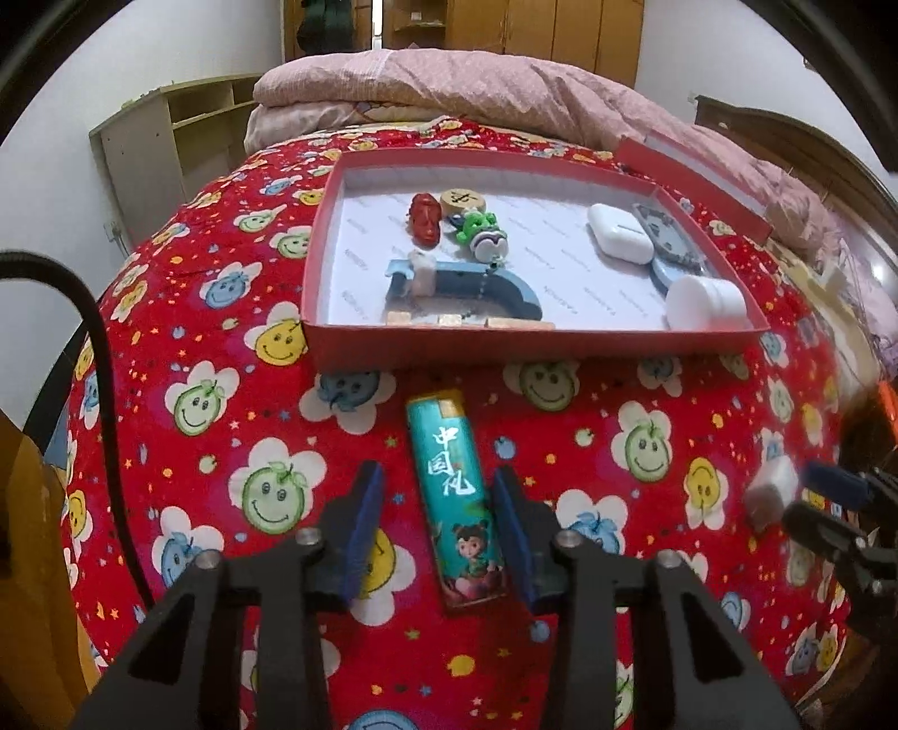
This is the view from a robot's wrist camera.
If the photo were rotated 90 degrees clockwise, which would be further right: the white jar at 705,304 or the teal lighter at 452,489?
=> the white jar
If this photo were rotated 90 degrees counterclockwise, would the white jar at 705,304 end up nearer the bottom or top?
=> top
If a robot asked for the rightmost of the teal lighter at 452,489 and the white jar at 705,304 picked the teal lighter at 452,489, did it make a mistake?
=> yes
